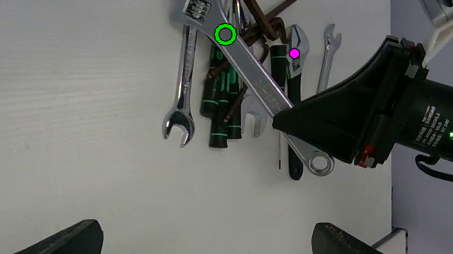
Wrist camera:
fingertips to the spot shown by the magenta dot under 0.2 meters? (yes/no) No
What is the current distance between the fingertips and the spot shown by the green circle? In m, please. 0.249
